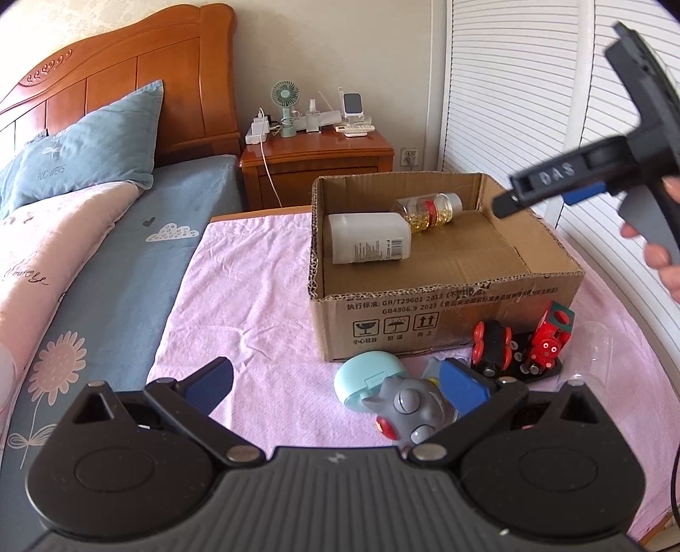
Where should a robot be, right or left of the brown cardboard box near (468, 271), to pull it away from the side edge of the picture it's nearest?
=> left
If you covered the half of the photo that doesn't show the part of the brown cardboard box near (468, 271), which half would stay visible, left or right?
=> right
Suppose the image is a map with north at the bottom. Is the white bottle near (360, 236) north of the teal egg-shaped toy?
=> no
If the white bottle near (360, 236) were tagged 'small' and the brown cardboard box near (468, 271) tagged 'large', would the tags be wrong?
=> no
